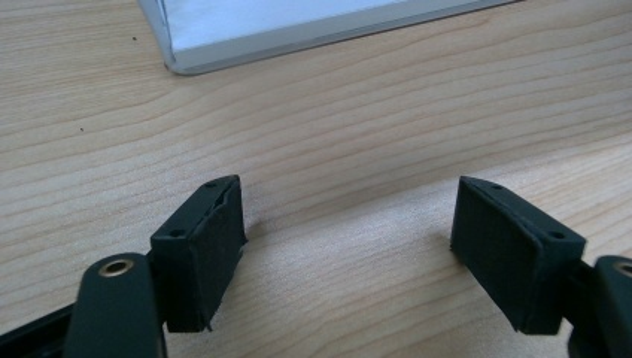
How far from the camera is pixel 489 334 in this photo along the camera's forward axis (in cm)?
9.4

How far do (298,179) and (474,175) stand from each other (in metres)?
0.07

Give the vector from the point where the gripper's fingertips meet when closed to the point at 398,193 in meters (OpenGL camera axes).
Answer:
(0.020, 0.002, -0.003)

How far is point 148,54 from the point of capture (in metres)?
0.15

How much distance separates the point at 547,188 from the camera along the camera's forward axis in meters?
0.12

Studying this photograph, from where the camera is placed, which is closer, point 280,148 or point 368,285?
point 368,285

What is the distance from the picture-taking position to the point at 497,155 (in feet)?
0.41

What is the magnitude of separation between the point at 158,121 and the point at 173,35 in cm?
3.8

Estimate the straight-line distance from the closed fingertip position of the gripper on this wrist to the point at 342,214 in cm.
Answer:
0.5

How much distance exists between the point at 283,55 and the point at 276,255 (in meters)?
0.09

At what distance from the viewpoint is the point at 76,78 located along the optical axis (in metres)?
0.14

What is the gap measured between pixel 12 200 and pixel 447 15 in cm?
20.3

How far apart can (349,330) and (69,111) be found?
0.14 m

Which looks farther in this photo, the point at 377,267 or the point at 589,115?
the point at 589,115

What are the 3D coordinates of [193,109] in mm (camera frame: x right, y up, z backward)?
(-52, 29, -136)

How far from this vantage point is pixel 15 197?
11.6 centimetres

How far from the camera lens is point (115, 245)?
10.8 cm

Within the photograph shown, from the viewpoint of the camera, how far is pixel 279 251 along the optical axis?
0.351ft

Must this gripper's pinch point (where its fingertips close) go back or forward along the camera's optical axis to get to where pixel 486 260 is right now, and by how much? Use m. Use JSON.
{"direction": "back", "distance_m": 0.036}

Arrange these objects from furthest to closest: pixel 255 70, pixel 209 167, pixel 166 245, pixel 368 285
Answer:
pixel 255 70 > pixel 209 167 > pixel 368 285 > pixel 166 245

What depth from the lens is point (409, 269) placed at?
0.10 meters

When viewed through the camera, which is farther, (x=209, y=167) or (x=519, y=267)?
(x=209, y=167)

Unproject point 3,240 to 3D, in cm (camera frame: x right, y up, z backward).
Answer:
(-10.6, -2.1, -10.9)

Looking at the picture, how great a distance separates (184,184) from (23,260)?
55 millimetres

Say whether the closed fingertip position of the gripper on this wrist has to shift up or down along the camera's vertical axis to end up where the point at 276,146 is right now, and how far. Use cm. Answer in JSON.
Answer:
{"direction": "up", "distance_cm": 2.0}

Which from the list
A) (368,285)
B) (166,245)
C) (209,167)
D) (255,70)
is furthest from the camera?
(255,70)

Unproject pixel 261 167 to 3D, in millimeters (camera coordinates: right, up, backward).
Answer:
(-21, 4, -122)
